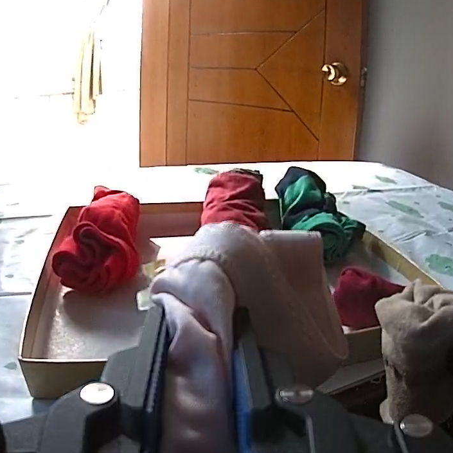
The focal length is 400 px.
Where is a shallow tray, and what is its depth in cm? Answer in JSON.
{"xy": [56, 295], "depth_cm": 30.2}
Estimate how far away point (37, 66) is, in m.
2.261
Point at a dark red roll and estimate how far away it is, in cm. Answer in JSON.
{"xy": [235, 202], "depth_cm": 37.7}
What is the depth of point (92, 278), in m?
0.295
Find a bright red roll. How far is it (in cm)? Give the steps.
Pixel: (99, 249)
Edge pixels: (73, 224), (139, 268)
Size in the image = sqrt((139 - 73)^2 + (268 - 224)^2) = 79 px
Actual size ≈ 6.5 cm
Depth = focal length * actual size / size in the image = 400 * 6.5 / 79 = 32.9 cm
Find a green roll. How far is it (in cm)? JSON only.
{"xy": [315, 214], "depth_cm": 37.8}
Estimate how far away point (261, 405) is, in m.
0.072
